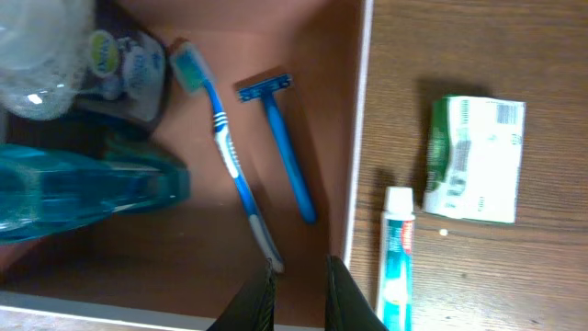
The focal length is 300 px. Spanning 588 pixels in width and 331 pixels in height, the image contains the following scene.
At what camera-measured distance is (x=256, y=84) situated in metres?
0.24

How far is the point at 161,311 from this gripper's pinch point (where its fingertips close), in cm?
10.8

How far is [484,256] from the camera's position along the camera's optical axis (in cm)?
23.1

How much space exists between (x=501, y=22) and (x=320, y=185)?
0.639ft

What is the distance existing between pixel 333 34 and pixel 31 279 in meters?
0.26

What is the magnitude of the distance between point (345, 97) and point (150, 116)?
0.490 feet

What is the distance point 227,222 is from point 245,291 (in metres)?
0.17

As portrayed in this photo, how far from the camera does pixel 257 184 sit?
24.0 cm

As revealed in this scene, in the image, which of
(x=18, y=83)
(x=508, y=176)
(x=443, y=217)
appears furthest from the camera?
(x=443, y=217)

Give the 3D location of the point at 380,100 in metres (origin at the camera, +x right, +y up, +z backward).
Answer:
(0.071, 0.051, -0.238)

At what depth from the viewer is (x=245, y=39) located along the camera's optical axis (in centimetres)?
23.8

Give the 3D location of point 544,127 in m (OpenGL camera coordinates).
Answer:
(0.199, 0.029, -0.232)

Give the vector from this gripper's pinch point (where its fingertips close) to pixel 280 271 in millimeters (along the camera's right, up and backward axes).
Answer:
(-8, -50, -140)

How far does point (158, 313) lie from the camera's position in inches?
6.27

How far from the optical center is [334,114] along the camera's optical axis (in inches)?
9.38

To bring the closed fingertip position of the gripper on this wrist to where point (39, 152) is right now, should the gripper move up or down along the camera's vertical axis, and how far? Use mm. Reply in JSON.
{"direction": "up", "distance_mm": 40}

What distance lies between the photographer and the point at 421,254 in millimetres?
233

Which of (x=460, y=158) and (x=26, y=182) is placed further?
(x=460, y=158)

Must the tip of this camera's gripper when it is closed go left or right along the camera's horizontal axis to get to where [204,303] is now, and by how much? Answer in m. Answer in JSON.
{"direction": "left", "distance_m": 0.052}

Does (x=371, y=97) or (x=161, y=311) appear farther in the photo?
(x=371, y=97)

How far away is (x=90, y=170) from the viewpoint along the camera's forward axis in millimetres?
135

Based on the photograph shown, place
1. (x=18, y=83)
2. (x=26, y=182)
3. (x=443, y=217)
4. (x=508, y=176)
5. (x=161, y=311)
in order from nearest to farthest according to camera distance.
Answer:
(x=26, y=182)
(x=18, y=83)
(x=161, y=311)
(x=508, y=176)
(x=443, y=217)

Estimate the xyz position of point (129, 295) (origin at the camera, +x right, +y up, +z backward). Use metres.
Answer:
(-0.098, -0.079, -0.178)

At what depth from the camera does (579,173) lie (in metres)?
0.23

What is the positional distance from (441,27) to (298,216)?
0.19 m

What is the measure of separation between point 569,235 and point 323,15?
0.25m
